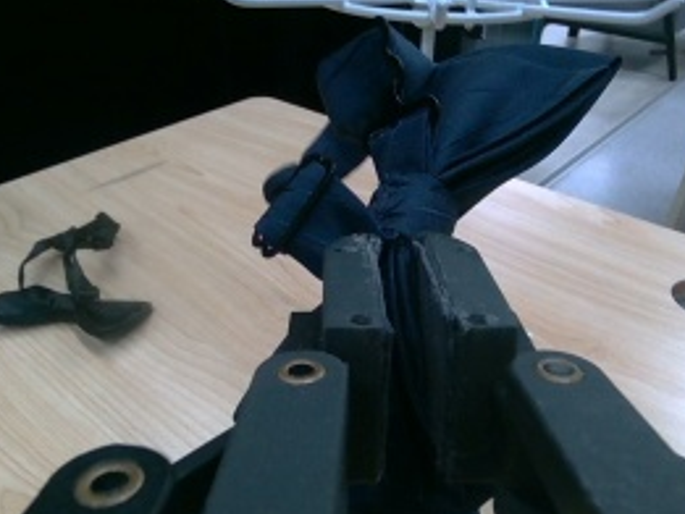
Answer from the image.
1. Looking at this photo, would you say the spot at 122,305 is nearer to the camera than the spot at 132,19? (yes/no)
Yes.
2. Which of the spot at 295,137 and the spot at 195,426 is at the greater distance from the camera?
The spot at 295,137 lies farther out.
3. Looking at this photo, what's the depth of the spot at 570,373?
Depth: 0.070 m.
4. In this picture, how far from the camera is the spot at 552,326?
Estimated at 0.374 m.
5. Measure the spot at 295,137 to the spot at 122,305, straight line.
Around 0.313 m.
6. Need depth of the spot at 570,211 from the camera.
The depth is 0.498 m.
